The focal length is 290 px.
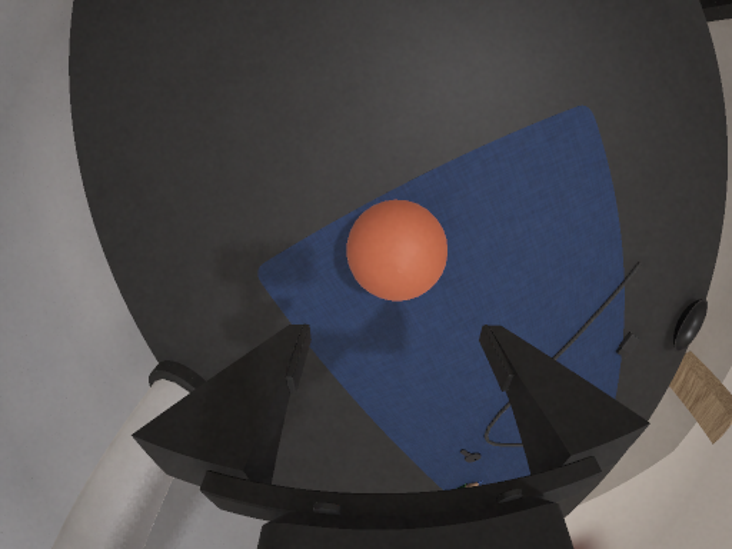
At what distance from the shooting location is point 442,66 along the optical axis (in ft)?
0.46

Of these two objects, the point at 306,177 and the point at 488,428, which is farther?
the point at 488,428

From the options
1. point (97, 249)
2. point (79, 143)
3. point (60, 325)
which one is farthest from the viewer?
point (97, 249)

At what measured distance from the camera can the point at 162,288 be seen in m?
0.21

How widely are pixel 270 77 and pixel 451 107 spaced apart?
115 mm

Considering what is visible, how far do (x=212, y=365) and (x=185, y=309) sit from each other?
65 mm

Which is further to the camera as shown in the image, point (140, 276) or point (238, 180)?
point (140, 276)

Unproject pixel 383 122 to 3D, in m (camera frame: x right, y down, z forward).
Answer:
(0.011, -0.092, 0.157)

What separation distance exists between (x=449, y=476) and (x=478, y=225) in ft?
1.14

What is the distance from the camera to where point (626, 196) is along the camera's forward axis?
0.523 feet

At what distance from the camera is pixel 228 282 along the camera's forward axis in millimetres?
207

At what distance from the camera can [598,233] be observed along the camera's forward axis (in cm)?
17.5

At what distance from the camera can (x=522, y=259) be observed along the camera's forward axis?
0.19 meters

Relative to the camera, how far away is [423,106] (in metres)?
0.15

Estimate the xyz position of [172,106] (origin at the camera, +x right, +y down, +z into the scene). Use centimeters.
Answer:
(-14.2, -12.3, 15.1)

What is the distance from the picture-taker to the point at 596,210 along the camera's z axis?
0.17m

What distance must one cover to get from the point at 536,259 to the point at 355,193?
140mm

